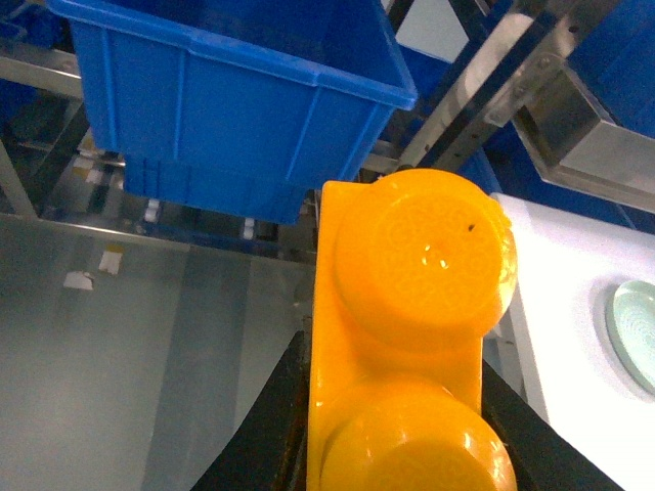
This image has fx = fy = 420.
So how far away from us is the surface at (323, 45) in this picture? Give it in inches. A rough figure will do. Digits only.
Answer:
33
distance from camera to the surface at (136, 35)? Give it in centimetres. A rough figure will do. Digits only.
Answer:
36
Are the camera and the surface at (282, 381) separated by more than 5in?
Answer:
No.
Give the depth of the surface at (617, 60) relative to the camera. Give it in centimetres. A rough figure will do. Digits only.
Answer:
58
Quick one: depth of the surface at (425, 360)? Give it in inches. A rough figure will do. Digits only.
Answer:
3
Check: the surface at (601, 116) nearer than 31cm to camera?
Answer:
No.
